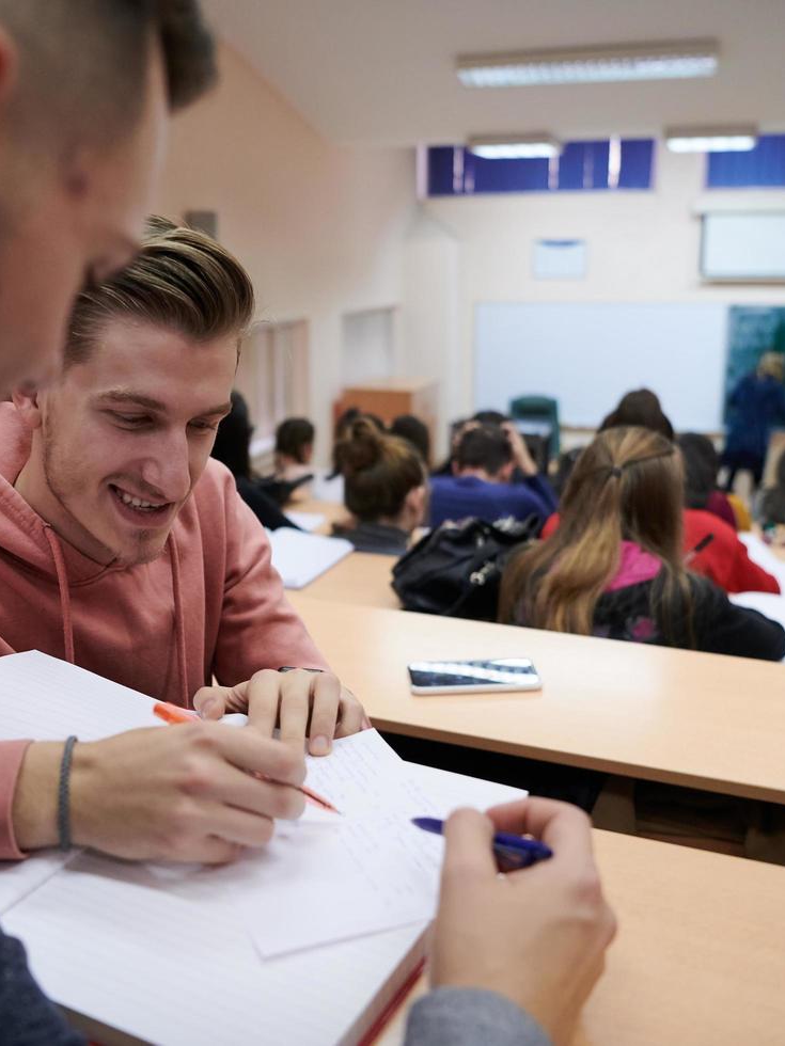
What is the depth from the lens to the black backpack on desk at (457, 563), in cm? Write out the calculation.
Opposite edges: (401, 606), (539, 521)
Actual size across the line of sight ≈ 42.2 cm
Apparent size = √((539 − 401)² + (606 − 521)²) = 162 px
Focal length ≈ 1040 px
Depth = focal length × actual size / apparent size = 1040 × 42.2 / 162 = 270.9 cm
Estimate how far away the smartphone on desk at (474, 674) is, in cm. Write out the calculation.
Opposite edges: (408, 678), (539, 674)
Actual size across the line of sight ≈ 22.9 cm
Apparent size = √((539 − 408)² + (678 − 674)²) = 131 px
Depth = focal length × actual size / apparent size = 1040 × 22.9 / 131 = 181.8 cm
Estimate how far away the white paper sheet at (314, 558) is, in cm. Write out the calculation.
Opposite edges: (271, 550), (352, 550)
Actual size across the line of sight ≈ 24.0 cm
Apparent size = 352 − 271 = 81 px
Depth = focal length × actual size / apparent size = 1040 × 24.0 / 81 = 308.1 cm
